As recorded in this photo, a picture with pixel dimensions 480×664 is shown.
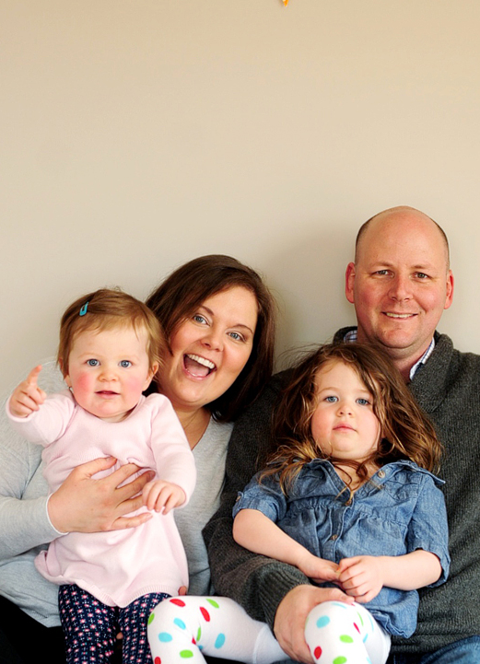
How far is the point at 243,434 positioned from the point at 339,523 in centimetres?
37

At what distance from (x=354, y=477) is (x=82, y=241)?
0.93 metres

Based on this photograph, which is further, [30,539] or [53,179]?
[53,179]

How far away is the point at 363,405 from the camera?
1754 millimetres

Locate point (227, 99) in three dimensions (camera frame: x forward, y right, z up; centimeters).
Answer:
(217, -3, 58)

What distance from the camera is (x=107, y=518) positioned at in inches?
64.5

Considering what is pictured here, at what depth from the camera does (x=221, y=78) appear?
7.11 ft

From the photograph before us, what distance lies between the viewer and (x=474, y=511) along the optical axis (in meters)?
1.81

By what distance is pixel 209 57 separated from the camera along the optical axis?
2167 millimetres

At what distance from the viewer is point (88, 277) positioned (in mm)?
2214

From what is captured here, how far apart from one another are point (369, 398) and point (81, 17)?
1.20 m

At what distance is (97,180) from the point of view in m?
2.19

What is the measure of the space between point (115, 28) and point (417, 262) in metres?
0.95

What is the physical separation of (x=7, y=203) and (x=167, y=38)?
1.88 ft

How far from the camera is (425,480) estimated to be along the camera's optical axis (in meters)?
1.71

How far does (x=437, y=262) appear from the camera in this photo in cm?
196

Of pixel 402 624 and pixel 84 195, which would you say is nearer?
pixel 402 624

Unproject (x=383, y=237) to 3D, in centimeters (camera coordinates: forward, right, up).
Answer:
(198, 32, 21)

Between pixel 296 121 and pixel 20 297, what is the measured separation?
813mm

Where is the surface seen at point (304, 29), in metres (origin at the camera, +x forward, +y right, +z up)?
(2.16, 0.16, 0.75)
